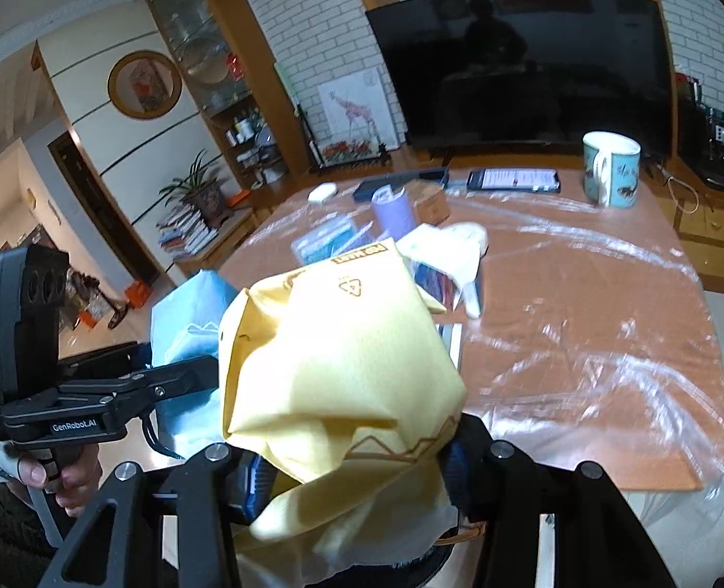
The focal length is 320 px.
Relative to point (388, 483), point (121, 292) is further back by 2.6 meters.
The actual distance between the yellow bag at pixel (334, 359) and point (461, 109) is close to 1.4 meters.
Of the pair point (187, 187) and the yellow bag at pixel (334, 359), the one farther out is point (187, 187).
The camera depth at point (327, 143) is 1.6 meters.
Measured from the camera, point (516, 145) is 1.3 meters away.
Measured point to point, point (121, 292) and point (187, 187) are 1.9 meters apart.
